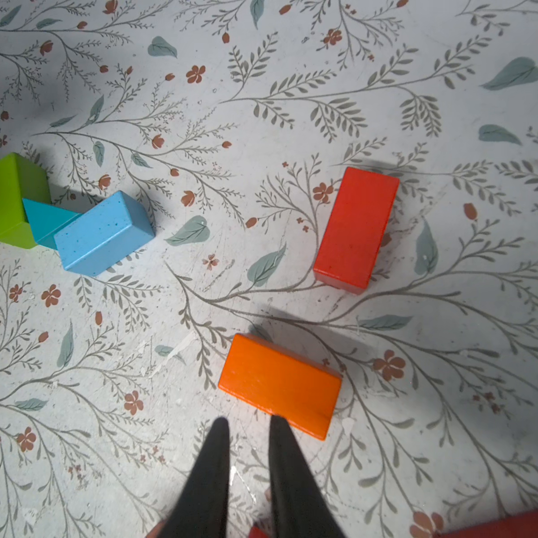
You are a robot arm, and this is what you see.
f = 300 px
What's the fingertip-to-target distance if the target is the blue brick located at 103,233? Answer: Around 16.1 centimetres.
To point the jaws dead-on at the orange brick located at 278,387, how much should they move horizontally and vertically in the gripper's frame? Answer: Right 1.3 centimetres, then down 3.5 centimetres.
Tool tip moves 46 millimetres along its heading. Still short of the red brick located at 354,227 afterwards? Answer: Yes.
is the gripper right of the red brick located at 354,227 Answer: No.
